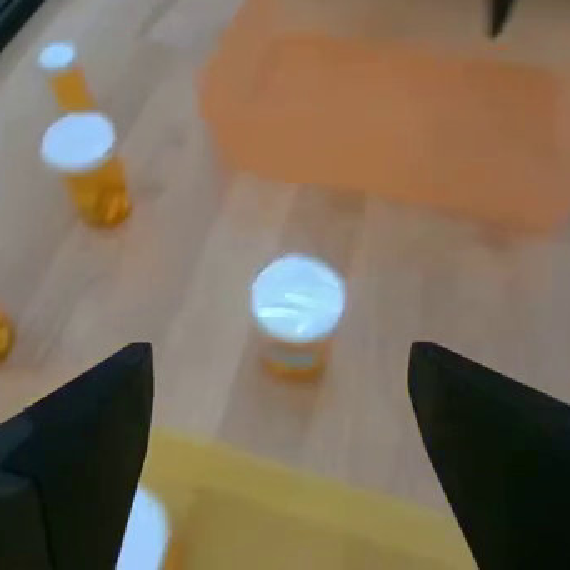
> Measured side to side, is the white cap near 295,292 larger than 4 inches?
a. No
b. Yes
a.
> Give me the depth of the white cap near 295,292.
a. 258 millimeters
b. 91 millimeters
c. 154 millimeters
a.
